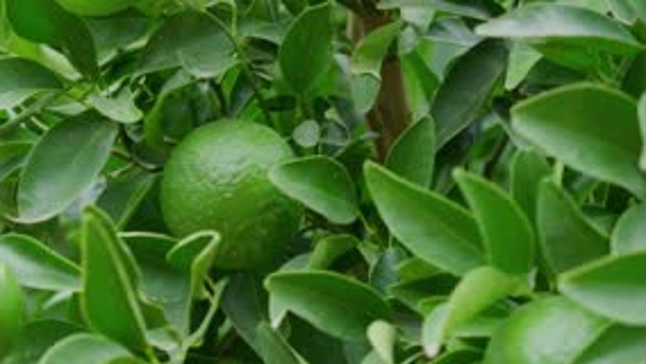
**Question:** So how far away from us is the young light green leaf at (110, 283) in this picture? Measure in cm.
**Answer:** 76.7

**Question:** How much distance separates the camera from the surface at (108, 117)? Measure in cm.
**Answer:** 85.0

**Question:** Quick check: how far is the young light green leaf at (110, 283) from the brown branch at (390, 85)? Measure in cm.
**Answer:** 24.3

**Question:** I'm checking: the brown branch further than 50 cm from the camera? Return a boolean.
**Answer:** True

